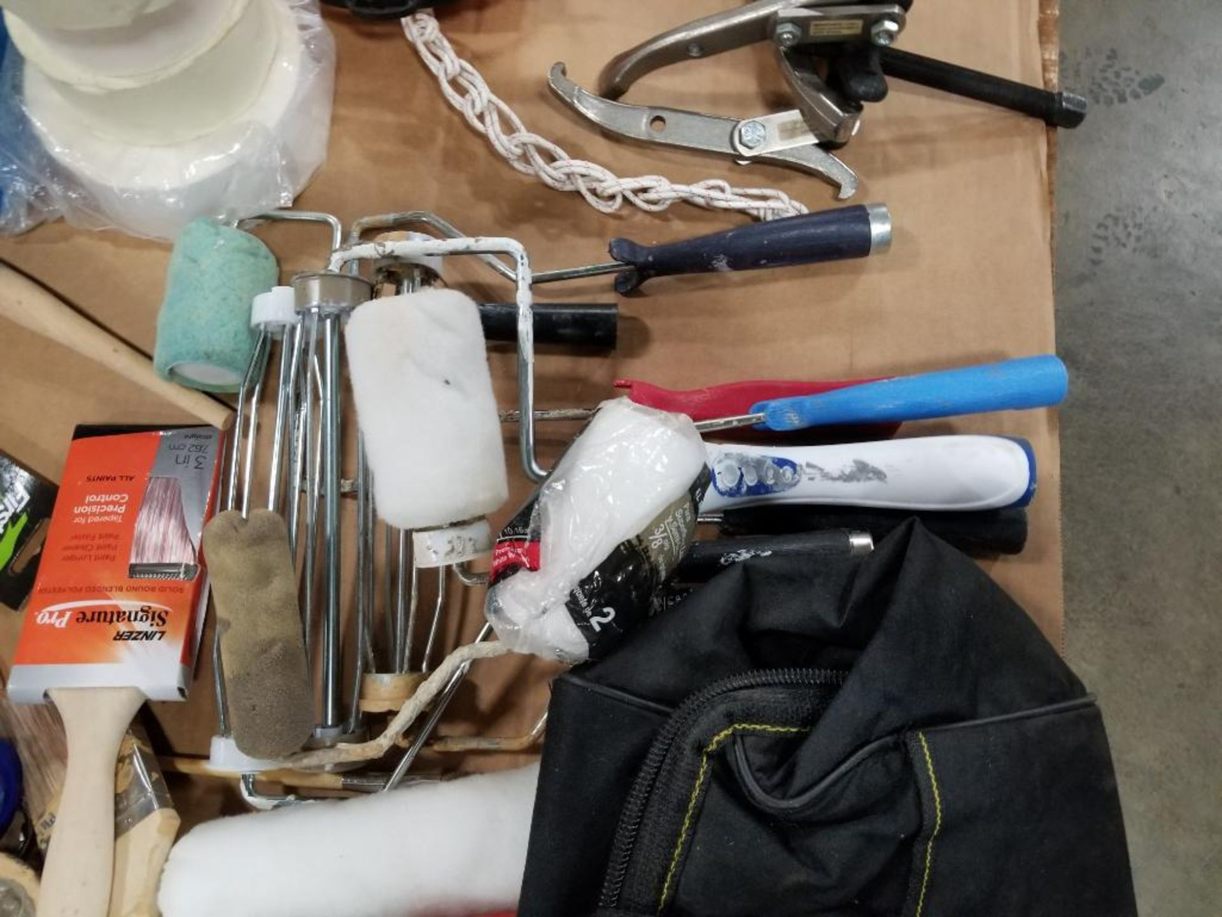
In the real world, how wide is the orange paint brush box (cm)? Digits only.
9.1
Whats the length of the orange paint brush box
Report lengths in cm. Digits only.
14.8
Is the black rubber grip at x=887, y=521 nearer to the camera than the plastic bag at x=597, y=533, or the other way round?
plastic bag
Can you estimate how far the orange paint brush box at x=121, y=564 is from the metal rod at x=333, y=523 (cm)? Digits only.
12.4
